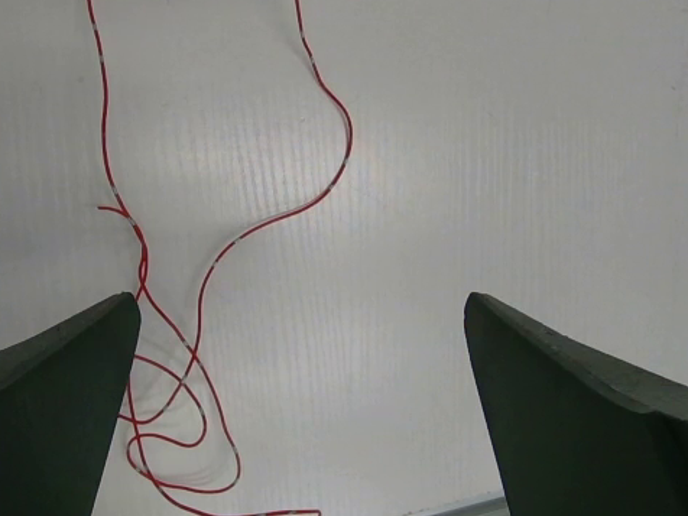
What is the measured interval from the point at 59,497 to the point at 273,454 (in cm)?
18.4

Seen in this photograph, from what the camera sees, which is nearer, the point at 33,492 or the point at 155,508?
the point at 33,492

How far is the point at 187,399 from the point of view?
0.257 metres

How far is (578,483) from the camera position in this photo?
92mm

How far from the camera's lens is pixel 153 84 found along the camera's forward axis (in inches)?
9.07

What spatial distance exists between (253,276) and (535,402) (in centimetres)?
17.1

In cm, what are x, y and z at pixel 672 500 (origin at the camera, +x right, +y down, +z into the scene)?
(3.8, 2.8, 6.9)

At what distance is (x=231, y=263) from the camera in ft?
0.836

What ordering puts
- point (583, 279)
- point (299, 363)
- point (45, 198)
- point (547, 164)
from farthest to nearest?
point (583, 279) → point (547, 164) → point (299, 363) → point (45, 198)

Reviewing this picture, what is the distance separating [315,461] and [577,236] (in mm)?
189

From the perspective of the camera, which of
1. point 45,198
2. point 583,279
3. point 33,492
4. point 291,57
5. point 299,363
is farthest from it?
point 583,279

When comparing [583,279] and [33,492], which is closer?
[33,492]

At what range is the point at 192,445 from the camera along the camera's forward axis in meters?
0.248

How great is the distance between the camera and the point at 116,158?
0.229 meters

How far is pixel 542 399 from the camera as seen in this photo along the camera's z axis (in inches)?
4.15

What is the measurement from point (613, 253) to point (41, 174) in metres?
0.304

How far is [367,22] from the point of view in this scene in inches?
10.27

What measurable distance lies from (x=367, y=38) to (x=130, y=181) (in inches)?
4.97

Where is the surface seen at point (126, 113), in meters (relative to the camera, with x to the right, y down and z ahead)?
(-0.091, -0.060, 0.228)

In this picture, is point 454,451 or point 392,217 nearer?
point 392,217

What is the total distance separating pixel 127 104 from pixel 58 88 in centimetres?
2.7

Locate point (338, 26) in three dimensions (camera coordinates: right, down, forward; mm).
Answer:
(-2, -106, 256)

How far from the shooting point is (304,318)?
0.893 ft
